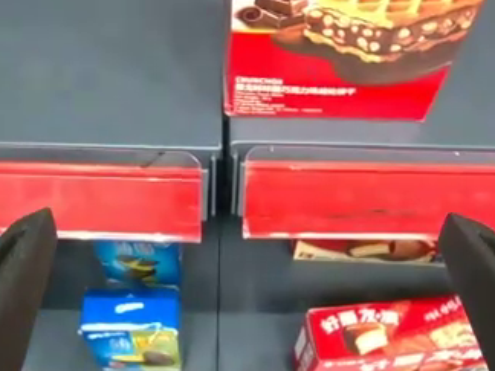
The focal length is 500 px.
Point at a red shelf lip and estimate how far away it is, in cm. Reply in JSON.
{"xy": [115, 202], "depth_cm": 24.1}
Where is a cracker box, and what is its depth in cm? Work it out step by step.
Location: (349, 34)
Endpoints: (229, 44), (460, 44)
Size in pixels = 460 - 229 = 231 px
Actual size ≈ 9.6 cm
Distance = focal length × actual size / size in pixels = 500 × 9.6 / 231 = 20.8 cm
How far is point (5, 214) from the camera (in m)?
0.25
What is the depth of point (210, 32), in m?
0.28
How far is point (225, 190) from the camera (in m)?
0.26
